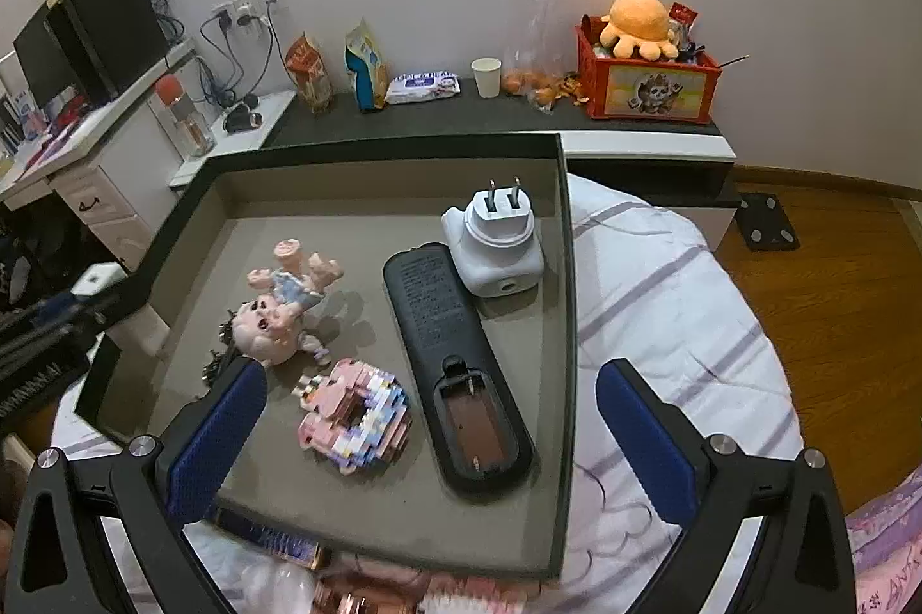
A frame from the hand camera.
### Distance, the tray at pixel (356, 203) to the white charger at pixel (491, 237)? Answer in mm.
Approx. 129 mm.

### Need to know the nearer one: the tray at pixel (356, 203) or the white charger at pixel (491, 237).
The white charger.

### Planning a pinch grasp on the white charger at pixel (491, 237): how wide is it? Answer in mm.
Approx. 49 mm.

